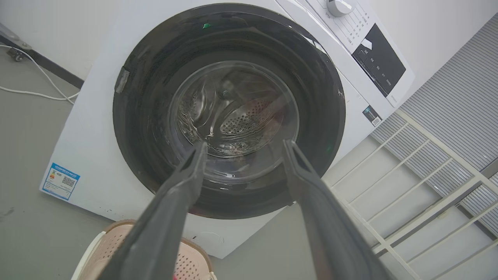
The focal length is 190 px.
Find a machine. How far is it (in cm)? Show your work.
Position in the image: (242, 75)
Edges: (99, 54), (343, 155)
Size in the image = sqrt((343 - 99)**2 + (155 - 54)**2) = 264 px
Actual size ~ 60.5 cm
Distance = focal length * actual size / size in the image = 190 * 60.5 / 264 = 43.5 cm
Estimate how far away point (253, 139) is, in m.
0.54
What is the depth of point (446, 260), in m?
1.19
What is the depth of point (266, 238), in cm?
95.8
